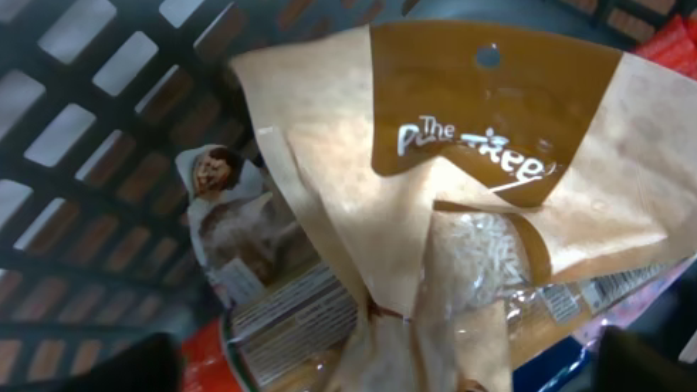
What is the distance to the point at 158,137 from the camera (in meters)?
0.207

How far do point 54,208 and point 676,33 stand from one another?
25.8 centimetres

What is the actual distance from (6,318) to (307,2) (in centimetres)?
19.3

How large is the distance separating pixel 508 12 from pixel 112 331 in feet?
0.979

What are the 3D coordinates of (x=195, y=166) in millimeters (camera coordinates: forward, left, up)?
(230, 75, 14)

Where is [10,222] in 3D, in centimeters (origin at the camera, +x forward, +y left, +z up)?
(17.8, 12.8, -1.0)

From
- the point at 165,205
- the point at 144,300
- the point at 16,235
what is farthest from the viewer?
the point at 144,300

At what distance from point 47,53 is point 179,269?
5.96 inches

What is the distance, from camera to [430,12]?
290 mm

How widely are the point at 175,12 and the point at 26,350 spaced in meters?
0.164

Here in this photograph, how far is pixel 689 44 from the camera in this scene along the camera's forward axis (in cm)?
17.3

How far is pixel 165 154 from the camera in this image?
21.6 cm

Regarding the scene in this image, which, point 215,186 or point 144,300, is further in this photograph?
point 144,300

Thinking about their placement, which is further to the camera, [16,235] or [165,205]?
[165,205]

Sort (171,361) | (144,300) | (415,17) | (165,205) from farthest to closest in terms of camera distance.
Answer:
1. (415,17)
2. (144,300)
3. (165,205)
4. (171,361)

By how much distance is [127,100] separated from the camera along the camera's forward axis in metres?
0.185

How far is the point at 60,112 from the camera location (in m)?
0.168

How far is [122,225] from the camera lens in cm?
22.2

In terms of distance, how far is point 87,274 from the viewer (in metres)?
0.221

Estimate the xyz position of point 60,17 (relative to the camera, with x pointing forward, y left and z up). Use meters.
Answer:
(0.149, 0.092, 0.057)

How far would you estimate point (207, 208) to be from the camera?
23.5 centimetres

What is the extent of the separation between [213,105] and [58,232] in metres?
0.085

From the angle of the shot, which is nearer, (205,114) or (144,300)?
(205,114)
